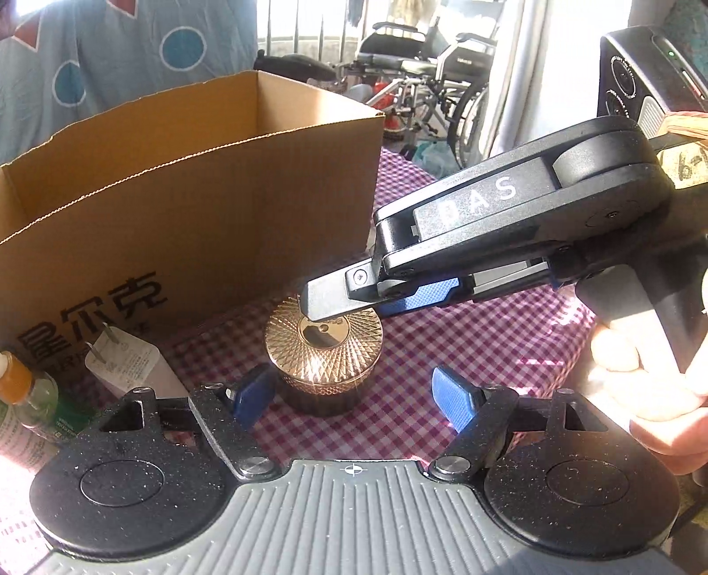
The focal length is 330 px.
- Which is nearest the camera out of the point at [102, 121] and the point at [171, 417]?
- the point at [171, 417]
- Report the point-to-point distance between the point at [102, 121] and the point at [505, 346]. No need to be exact.
- 38 centimetres
- Measure the straight-line distance from the point at [537, 207] to the point at [240, 60]. No need to be exact.
- 154 centimetres
- Measure the straight-line distance from the point at [247, 250] to the point at [171, 417]. No need to be exact.
- 11 centimetres
- Find the distance between the point at [240, 60] and the camera. No need to be exact.
- 112 centimetres
- Tell me the distance from the viewpoint to the point at [505, 346]. No need to be exact.
- 20 centimetres
- What distance separates the point at [247, 250] from the camera? No need to be exact.
- 18 centimetres
- Can you see whether the point at [537, 207] or the point at [220, 245] is farther from the camera?
- the point at [220, 245]
